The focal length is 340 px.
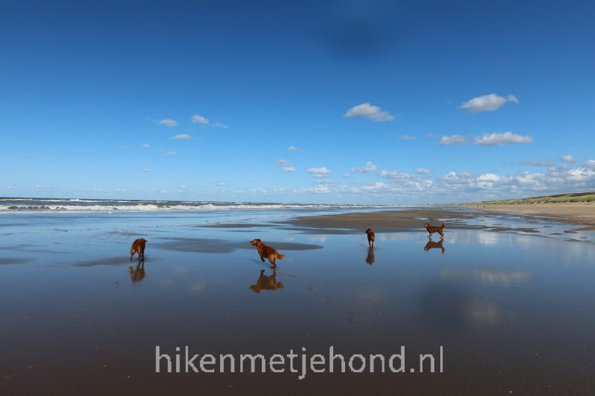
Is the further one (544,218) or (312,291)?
(544,218)

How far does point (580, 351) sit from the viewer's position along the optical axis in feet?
15.0

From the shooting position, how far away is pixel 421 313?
238 inches

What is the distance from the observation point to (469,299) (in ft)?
22.6

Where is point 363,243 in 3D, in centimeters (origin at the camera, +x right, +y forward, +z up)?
(307, 1570, -212)

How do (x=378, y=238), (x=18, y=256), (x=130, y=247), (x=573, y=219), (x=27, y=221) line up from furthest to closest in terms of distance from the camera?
(x=573, y=219), (x=27, y=221), (x=378, y=238), (x=130, y=247), (x=18, y=256)

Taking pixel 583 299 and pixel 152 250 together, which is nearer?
pixel 583 299

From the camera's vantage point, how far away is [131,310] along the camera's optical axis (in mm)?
6160

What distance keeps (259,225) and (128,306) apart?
1975 cm

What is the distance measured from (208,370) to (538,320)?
5.41 metres

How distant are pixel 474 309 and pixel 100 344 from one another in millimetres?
6284

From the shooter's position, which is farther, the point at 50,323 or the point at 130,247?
the point at 130,247

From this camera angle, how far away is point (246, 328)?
5.35 m

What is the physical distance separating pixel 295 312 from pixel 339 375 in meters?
2.14

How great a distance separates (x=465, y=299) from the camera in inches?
271

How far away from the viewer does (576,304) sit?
6594mm

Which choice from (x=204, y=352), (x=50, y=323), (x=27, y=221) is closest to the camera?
(x=204, y=352)

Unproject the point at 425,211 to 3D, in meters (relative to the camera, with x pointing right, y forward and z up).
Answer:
(24.26, 63.94, -2.55)

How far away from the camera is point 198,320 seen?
18.6 ft

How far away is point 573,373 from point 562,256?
965 centimetres

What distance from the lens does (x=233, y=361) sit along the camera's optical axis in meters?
4.34

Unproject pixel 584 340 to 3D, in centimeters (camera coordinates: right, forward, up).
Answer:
(424, 496, -211)

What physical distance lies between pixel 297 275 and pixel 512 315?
194 inches
